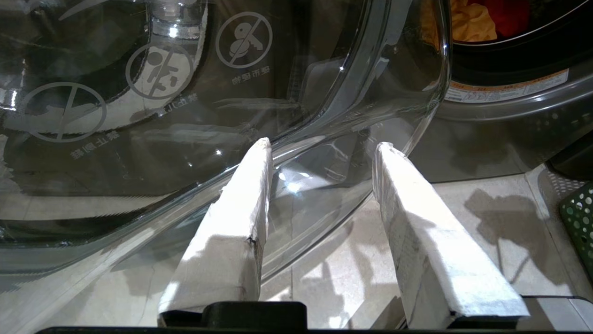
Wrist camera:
Q1. Of the surface at (505, 246) and the surface at (541, 167), is the latter farther from the camera? Answer yes or no.
A1. Yes

Q2. Which would the camera see as farther away: the surface at (380, 271) or the surface at (480, 98)?
A2. The surface at (380, 271)

Q3. How far from the camera would you say the surface at (355, 268) is? A rough figure will do.
A3. ~766mm

Q4. Next, the distance between the surface at (505, 246) and the surface at (541, 167). A rough figure will do.
A4. ~314mm

